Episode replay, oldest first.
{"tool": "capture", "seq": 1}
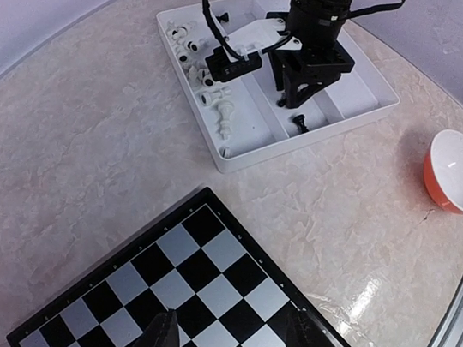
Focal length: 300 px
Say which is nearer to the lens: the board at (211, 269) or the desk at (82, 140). The board
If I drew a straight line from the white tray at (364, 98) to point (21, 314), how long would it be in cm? About 52.5 cm
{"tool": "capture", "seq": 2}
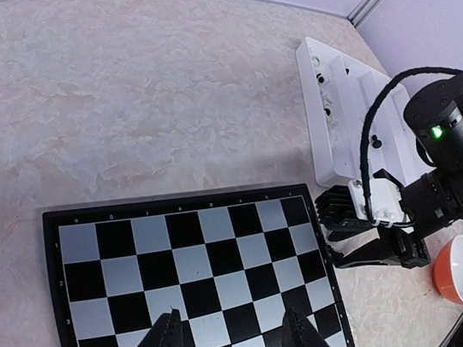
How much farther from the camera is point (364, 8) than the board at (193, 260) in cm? About 42.5 cm
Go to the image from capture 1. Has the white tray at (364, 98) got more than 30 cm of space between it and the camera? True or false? True
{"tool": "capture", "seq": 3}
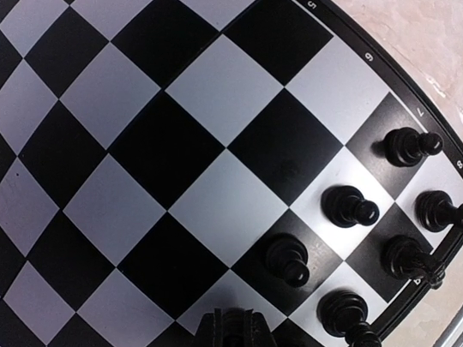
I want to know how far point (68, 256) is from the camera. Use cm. About 10.9 cm
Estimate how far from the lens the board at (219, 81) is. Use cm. About 10.9 cm
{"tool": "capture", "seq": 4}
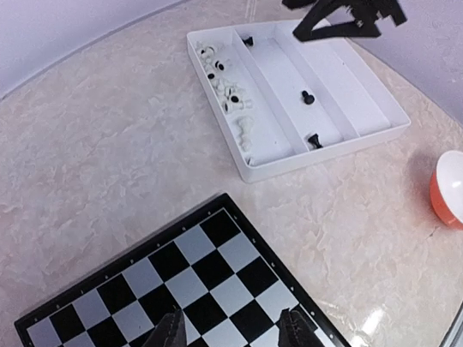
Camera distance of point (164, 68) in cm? About 44.9 cm
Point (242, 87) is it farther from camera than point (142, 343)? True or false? True
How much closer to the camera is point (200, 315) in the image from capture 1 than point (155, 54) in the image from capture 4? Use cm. 20.6 cm
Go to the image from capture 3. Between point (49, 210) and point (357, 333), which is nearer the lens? Point (357, 333)
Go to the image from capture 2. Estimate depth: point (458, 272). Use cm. About 39.6 cm
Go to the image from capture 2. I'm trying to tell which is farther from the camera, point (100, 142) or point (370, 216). Point (100, 142)
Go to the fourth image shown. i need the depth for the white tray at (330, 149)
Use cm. About 35.8 cm
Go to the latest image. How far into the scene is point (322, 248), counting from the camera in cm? About 32.4 cm
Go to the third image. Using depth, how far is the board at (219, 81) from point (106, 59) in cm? About 4.7 cm
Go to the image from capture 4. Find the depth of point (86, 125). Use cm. About 38.5 cm
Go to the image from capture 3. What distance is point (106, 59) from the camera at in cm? About 10.8 cm
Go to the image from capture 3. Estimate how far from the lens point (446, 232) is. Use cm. About 11.0 cm
